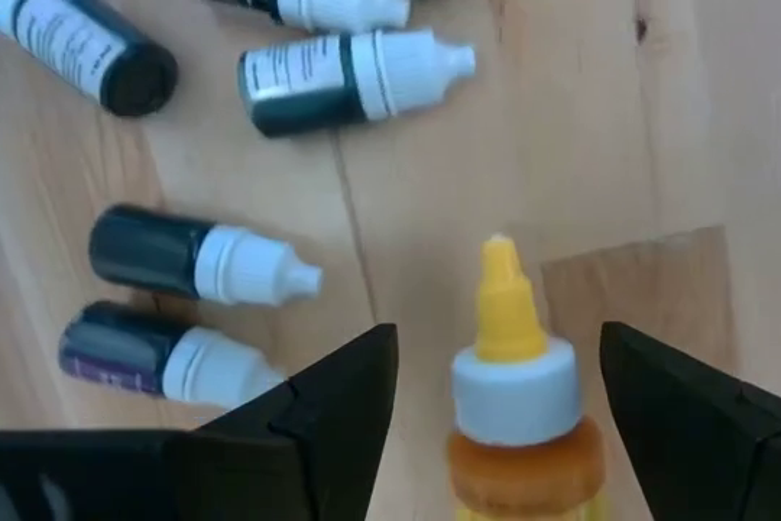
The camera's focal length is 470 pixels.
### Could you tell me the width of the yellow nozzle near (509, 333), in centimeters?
1.2 centimeters

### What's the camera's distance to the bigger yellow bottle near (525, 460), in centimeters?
9.2 centimeters

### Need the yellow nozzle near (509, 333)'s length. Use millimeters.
26 millimeters

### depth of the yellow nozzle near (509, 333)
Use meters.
0.096 meters

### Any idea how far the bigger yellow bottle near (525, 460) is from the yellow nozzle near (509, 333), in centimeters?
2.5 centimeters

